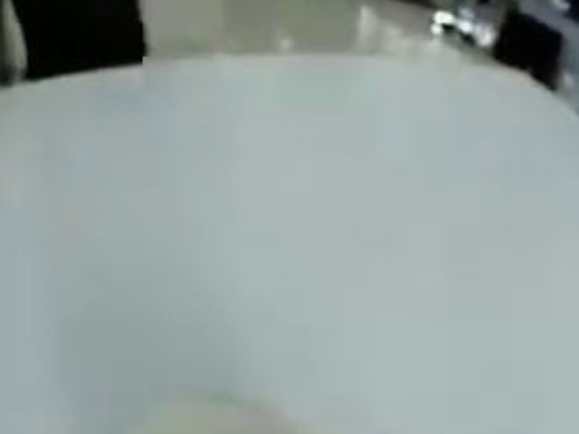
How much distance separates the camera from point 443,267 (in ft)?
0.923

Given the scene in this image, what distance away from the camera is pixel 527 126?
527 millimetres

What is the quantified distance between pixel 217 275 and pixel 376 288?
92mm

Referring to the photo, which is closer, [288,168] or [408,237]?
[408,237]

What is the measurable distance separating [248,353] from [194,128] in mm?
205

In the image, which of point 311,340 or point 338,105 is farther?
point 338,105

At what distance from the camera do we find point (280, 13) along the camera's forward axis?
3552 mm

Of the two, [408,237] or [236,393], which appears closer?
[236,393]

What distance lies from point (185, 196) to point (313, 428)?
167mm

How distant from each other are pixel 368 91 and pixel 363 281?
281 mm

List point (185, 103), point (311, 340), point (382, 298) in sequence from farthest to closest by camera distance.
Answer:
point (185, 103)
point (382, 298)
point (311, 340)

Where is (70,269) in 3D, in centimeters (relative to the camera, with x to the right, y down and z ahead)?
(-11.8, 2.7, 22.0)

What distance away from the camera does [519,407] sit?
210mm

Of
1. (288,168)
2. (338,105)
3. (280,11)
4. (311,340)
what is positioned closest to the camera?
(311,340)

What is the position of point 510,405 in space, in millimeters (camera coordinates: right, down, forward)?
(128, 98, 210)

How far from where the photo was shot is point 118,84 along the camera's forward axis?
0.392 metres

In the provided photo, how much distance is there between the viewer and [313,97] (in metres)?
0.431

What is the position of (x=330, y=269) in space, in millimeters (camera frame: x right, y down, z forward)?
(24, 30, 259)

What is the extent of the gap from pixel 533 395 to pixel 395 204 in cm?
16.4

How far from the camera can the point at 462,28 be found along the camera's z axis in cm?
415.0

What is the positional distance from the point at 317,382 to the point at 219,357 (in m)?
0.049

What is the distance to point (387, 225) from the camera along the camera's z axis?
0.300 metres

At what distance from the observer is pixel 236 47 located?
112.10 inches
